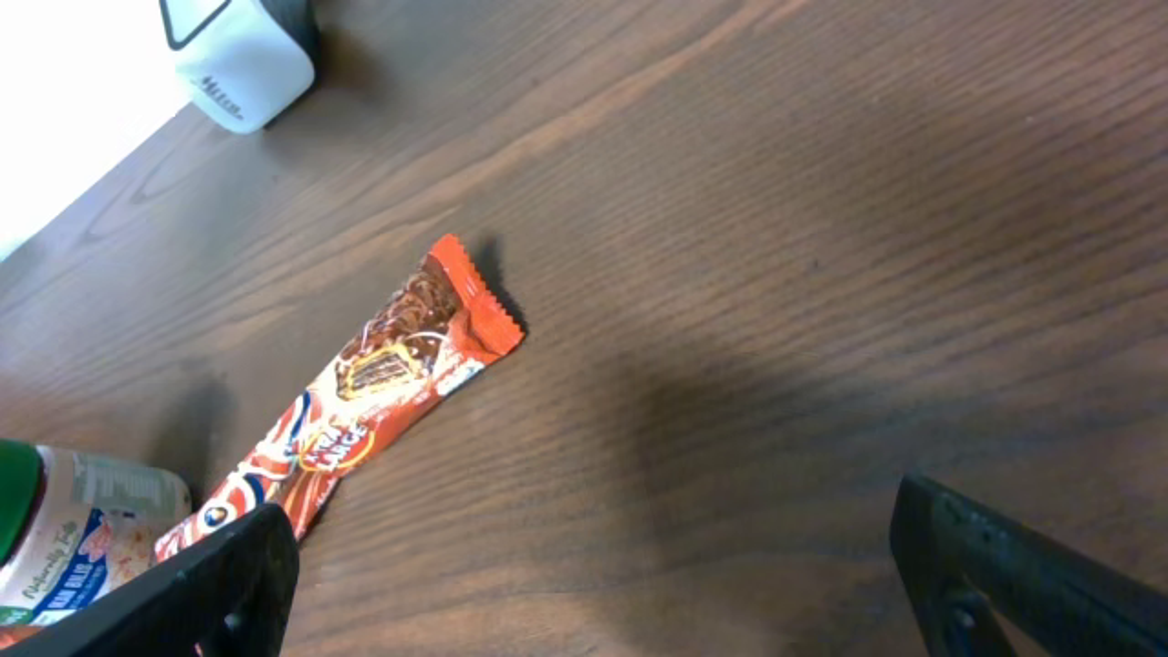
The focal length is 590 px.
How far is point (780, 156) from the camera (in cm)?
18.2
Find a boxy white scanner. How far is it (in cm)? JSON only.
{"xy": [245, 42], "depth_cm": 37.4}
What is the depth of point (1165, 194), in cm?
12.5
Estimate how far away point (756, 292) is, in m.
0.166
